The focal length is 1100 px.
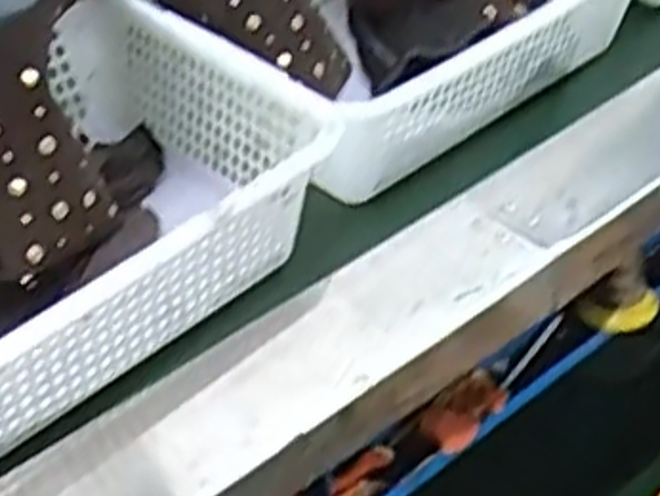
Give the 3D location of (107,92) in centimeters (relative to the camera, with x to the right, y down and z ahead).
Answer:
(-17.4, -12.1, 84.9)

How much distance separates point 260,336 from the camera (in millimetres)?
682

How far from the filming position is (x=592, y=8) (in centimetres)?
85.8

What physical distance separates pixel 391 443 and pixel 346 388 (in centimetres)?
18.1

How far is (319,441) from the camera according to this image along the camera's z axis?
63.5cm

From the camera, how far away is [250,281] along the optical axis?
28.98 inches

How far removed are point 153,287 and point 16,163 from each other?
0.134m

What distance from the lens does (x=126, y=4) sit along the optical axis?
80.6 cm

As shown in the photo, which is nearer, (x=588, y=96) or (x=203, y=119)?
(x=203, y=119)

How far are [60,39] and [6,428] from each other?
32.4 cm

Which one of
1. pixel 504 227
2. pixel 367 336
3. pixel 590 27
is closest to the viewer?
pixel 367 336

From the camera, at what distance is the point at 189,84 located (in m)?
0.799

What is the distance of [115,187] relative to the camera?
0.804 meters

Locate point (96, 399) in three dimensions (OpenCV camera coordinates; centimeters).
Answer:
(-14.1, 9.1, 66.7)

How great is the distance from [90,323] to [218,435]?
0.096 metres

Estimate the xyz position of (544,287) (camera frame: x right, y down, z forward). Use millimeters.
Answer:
(138, 25, 723)

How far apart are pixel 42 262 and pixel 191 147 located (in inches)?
5.79

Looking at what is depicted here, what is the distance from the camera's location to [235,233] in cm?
67.2

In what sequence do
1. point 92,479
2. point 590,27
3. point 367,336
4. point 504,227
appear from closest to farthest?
point 92,479, point 367,336, point 504,227, point 590,27

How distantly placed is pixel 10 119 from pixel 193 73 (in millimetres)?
156

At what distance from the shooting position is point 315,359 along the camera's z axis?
2.164ft

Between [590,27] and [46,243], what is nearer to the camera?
[46,243]
